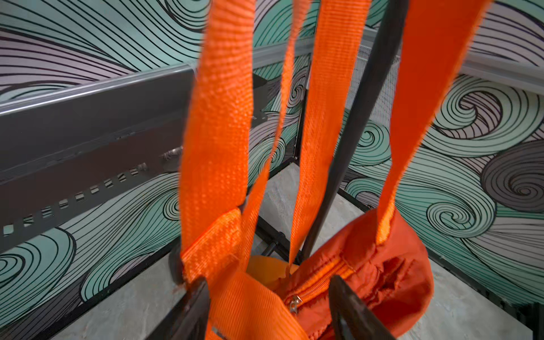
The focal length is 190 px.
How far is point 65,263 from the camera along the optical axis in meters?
0.373

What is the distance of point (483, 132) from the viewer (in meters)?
0.396

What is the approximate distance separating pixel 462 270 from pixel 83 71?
95.1cm

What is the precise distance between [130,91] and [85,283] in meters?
0.424

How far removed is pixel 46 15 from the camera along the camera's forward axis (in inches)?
8.71

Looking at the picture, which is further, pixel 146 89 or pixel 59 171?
pixel 146 89

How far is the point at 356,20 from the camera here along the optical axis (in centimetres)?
11.1

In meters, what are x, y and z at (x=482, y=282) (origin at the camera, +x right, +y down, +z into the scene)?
(0.591, 0.280, 0.523)

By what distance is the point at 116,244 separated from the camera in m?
0.434

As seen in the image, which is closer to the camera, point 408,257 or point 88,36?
point 408,257

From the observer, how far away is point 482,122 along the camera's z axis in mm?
391

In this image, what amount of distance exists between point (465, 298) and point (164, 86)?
30.72 inches

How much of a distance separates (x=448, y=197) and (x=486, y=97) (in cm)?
23.8

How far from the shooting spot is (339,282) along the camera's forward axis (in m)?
0.081

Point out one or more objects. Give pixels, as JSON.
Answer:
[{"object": "orange strap", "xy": [217, 117]}]

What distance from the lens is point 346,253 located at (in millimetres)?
184

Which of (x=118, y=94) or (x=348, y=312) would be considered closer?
(x=348, y=312)

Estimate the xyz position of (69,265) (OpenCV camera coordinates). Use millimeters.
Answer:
(-399, 172, 381)
